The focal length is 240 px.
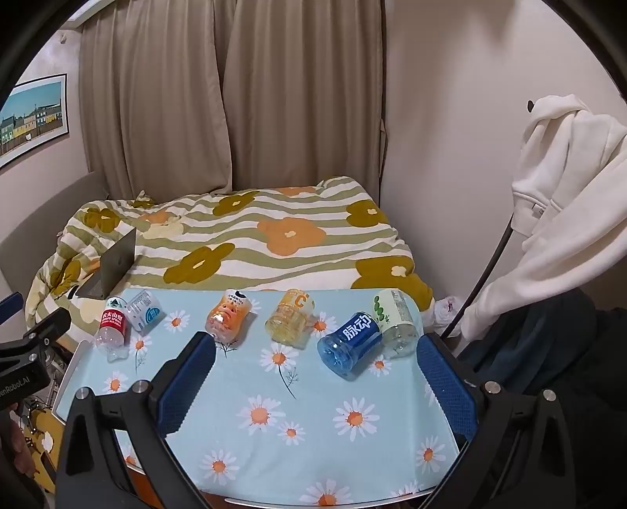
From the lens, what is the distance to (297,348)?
0.384 meters

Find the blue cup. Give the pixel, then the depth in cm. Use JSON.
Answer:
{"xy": [351, 345], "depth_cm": 32.2}

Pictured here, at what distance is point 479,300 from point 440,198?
75.0 centimetres

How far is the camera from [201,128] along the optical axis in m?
1.199

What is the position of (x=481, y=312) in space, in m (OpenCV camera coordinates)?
(0.195, 0.053, 0.228)

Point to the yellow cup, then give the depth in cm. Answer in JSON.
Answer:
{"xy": [292, 319], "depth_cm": 36.7}

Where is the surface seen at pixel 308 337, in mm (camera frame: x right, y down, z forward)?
(-10, 121, 402)

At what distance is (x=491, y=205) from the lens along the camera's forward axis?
562mm

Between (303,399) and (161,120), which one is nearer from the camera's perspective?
(303,399)

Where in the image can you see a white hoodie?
[568, 204]

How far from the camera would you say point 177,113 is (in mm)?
1106

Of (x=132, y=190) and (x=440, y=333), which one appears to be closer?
(x=440, y=333)

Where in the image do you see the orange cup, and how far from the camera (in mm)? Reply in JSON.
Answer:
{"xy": [227, 317], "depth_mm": 366}

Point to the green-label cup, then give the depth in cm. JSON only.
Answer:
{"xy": [396, 323], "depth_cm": 34.8}

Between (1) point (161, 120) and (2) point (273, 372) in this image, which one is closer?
(2) point (273, 372)

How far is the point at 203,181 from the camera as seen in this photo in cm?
140.7

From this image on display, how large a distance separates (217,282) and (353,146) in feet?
4.053

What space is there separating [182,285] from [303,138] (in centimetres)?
115.3

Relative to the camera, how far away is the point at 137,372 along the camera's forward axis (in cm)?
31.5

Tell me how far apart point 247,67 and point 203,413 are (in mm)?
1621

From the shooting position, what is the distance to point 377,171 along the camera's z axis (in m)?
1.435

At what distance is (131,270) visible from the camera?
0.847m
